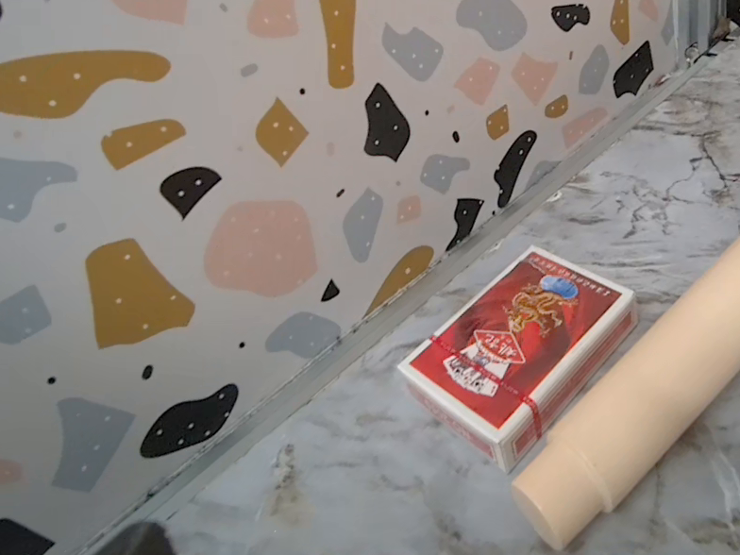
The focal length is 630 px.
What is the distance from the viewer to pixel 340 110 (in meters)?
0.34

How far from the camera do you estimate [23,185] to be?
277mm

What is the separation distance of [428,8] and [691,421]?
24.9cm

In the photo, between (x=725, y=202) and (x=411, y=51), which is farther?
(x=411, y=51)

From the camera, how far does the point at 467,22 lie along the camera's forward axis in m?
0.37

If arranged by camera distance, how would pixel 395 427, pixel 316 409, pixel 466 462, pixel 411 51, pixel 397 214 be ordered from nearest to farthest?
1. pixel 466 462
2. pixel 395 427
3. pixel 316 409
4. pixel 411 51
5. pixel 397 214

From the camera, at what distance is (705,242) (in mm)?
290

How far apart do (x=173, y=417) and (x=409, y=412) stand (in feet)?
0.43

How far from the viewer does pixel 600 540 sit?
212mm

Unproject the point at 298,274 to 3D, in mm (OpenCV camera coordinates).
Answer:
(-35, -3, 362)

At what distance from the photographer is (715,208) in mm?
306

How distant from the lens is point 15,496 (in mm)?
318

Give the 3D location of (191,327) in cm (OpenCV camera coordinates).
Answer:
(-8.2, 2.0, 33.7)

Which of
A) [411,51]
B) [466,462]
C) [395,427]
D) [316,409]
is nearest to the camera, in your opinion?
[466,462]

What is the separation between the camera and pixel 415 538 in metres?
0.24

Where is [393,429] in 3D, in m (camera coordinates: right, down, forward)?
(0.012, 0.057, 0.272)

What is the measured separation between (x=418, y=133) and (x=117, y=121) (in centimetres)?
16.2

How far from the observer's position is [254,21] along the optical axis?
302 mm

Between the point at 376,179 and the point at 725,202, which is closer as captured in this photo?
the point at 725,202

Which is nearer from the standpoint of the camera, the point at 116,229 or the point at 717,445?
the point at 717,445

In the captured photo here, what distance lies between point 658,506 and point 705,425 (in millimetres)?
36

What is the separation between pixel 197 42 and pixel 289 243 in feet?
0.35

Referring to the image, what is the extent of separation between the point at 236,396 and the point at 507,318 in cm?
16.3
